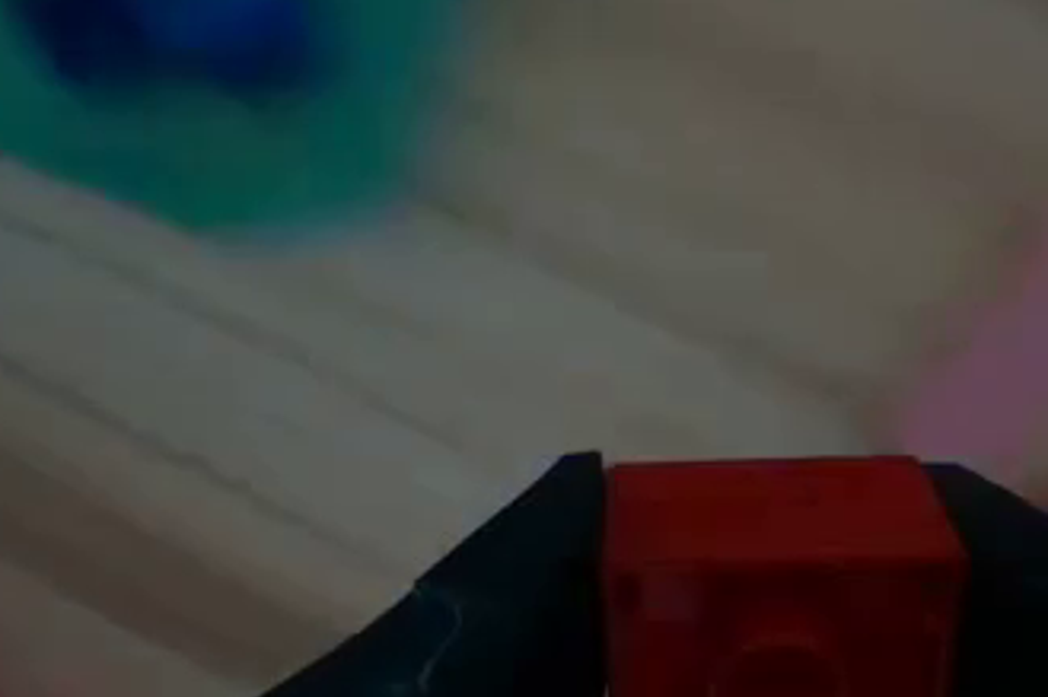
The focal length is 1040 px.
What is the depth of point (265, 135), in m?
0.28
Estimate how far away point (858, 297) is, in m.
0.27
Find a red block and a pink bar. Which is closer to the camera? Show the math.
Red block: at (782, 564), depth ≈ 8.5 cm
Pink bar: at (979, 405), depth ≈ 25.5 cm
Compare the depths: 8.5 < 25.5
Closer to the camera: red block
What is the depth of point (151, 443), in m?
0.29
